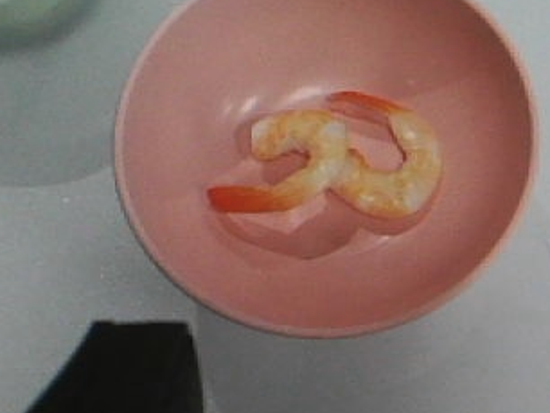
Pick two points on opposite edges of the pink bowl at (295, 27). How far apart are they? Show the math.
Real size ~ 13.2 cm
Edge pixels: (115, 144), (536, 144)
Size in the image = 536 - 115 = 421 px
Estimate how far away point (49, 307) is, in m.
0.319
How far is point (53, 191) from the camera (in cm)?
33.7
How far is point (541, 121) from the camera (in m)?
0.347
